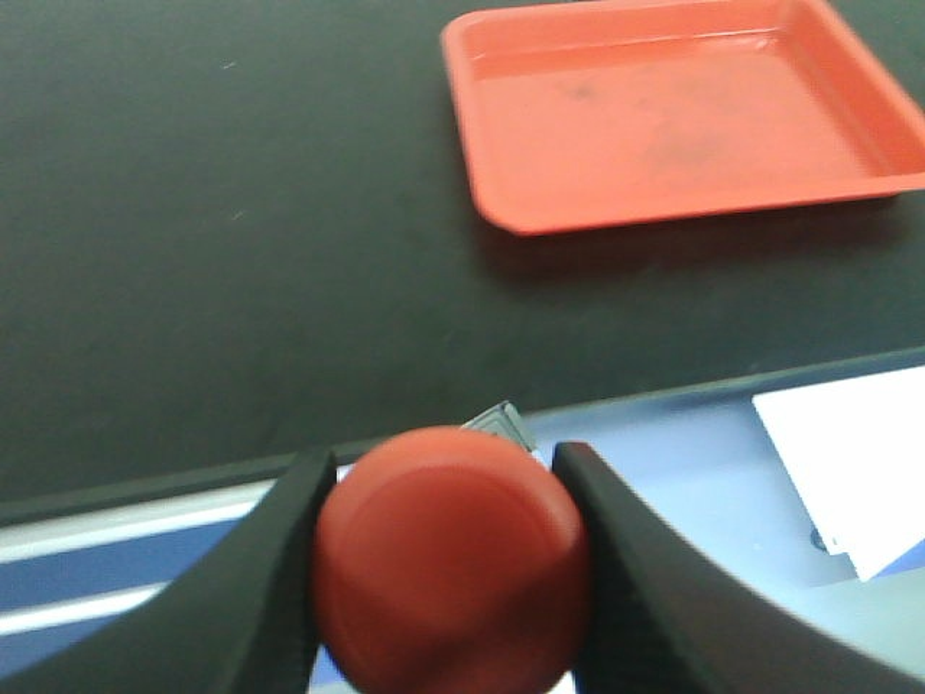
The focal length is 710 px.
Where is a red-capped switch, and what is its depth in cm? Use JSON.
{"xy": [450, 571], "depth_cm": 9.5}
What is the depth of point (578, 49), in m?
0.627
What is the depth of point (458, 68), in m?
0.563
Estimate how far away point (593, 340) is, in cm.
44.2
